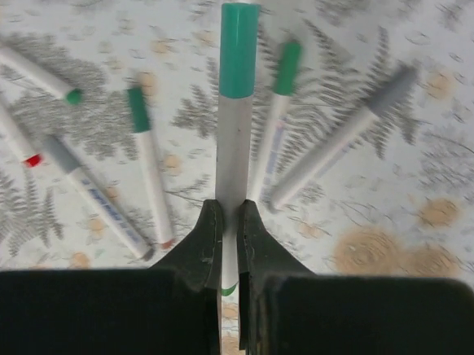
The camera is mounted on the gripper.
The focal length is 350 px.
Figure out the length of the teal cap at (239, 13). Use centimeters. No need to be exact. Say it as you would aloud.

Three centimetres

How wide must the gripper open to fit around the teal cap at (239, 13)? Use centimeters. No need to be exact. Say it as you would aloud.

One centimetre

Looking at this photo, what's the depth of the thin white plastic pen barrel at (148, 159)? Use centimeters. No need to be exact. Say it as you would aloud.

Twenty-five centimetres

Of the teal cap at (239, 13) and the grey cap at (392, 90), which lies nearer to the camera?

The teal cap

